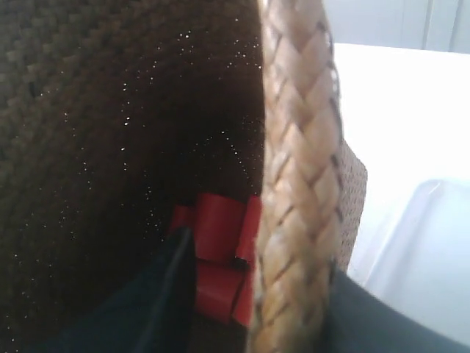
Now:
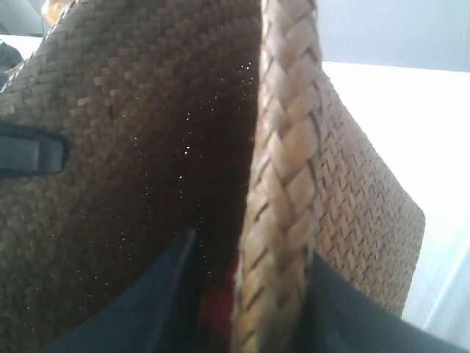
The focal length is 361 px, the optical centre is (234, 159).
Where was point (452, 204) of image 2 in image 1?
[376, 184]
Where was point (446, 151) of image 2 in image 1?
[372, 127]
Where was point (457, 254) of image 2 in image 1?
[381, 235]
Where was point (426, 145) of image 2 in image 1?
[353, 122]
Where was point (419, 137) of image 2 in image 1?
[347, 114]
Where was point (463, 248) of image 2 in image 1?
[386, 230]
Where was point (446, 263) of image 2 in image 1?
[370, 246]
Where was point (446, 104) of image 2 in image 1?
[373, 77]
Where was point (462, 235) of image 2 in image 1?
[385, 216]
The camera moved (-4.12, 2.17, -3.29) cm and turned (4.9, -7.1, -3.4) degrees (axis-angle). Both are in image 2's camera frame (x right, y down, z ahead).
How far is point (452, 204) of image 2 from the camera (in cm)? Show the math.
In image 1: (376, 184)
Lens distortion: small
Corrected for the turn = (376, 184) rotated by (-4.9, 7.1, 3.4) degrees = (430, 228)
Parallax in y = 228 - 204 = 24 px
Pixels from centre = 228 - 159 = 69 px
Depth = (focal length × move down - pixels from centre × move ahead) / parallax = (361 × 2.17 - 69 × (-3.29)) / 24 = (783.37 - (-227.01)) / 24 = 1010.38 / 24 = 42.1 cm
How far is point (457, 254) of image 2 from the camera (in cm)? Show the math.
In image 1: (381, 235)
Lens distortion: small
Corrected for the turn = (381, 235) rotated by (-4.9, 7.1, 3.4) degrees = (434, 285)
Parallax in y = 285 - 254 = 31 px
Pixels from centre = 285 - 159 = 126 px
Depth = (focal length × move down - pixels from centre × move ahead) / parallax = (361 × 2.17 - 126 × (-3.29)) / 31 = (783.37 - (-414.54)) / 31 = 1197.91 / 31 = 38.6 cm
